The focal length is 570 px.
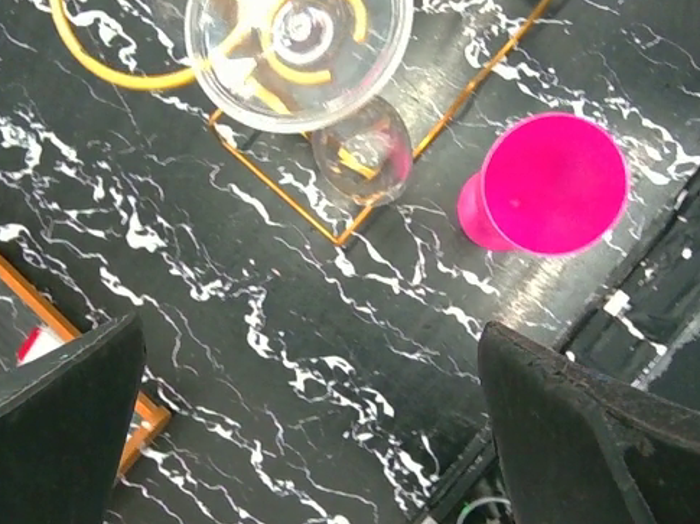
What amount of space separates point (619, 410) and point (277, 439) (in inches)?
18.21

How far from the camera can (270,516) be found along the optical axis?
519 millimetres

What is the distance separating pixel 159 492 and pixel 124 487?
0.116 feet

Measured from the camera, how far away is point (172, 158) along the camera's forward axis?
519mm

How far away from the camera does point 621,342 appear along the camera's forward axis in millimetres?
496

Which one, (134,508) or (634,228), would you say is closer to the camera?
(634,228)

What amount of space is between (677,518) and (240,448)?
49.3 centimetres

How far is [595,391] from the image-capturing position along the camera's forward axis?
3.86 inches

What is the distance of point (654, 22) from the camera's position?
1.600 feet

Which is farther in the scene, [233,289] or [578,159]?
[233,289]

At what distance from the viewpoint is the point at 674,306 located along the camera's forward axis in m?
0.49

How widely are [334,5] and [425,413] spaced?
0.40 m

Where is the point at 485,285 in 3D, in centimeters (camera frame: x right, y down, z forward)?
(11.7, 2.0, 50.1)

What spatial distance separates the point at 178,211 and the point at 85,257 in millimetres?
103

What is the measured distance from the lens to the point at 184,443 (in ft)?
1.72

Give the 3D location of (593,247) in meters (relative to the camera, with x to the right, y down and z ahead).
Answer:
(0.207, -0.012, 0.494)

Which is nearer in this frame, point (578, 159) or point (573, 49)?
point (578, 159)

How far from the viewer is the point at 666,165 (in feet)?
1.60

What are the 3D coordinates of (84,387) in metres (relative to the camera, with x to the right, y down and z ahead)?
(-0.053, 0.025, 0.109)

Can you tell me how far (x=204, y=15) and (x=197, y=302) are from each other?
378mm

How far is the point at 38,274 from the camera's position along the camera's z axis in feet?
1.74

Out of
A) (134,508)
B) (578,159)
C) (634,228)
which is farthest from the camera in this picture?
(134,508)

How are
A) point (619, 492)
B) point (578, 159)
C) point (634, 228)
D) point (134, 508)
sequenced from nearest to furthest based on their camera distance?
point (619, 492) → point (578, 159) → point (634, 228) → point (134, 508)
